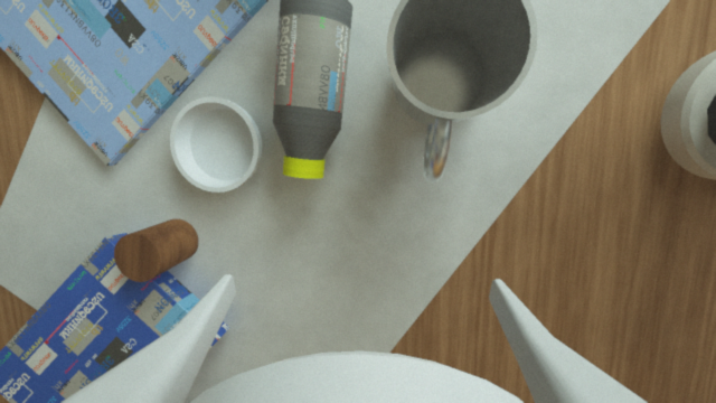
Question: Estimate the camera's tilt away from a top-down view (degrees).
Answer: Around 13°

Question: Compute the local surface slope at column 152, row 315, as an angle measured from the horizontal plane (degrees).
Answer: Around 11°

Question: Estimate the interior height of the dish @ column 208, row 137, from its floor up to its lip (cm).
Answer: Around 1.5 cm

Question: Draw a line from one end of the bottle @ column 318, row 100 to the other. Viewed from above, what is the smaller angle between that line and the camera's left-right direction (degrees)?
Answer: Around 84°

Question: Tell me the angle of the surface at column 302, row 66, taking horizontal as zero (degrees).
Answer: Around 1°

